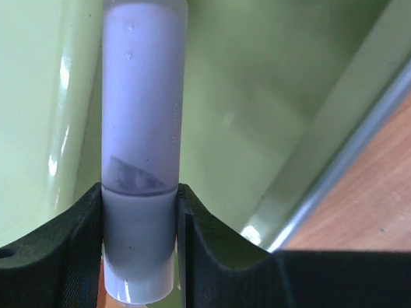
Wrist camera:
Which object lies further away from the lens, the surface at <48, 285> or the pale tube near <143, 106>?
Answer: the pale tube near <143, 106>
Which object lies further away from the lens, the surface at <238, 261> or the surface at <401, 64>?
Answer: the surface at <401, 64>
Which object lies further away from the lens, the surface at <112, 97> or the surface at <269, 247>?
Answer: the surface at <269, 247>
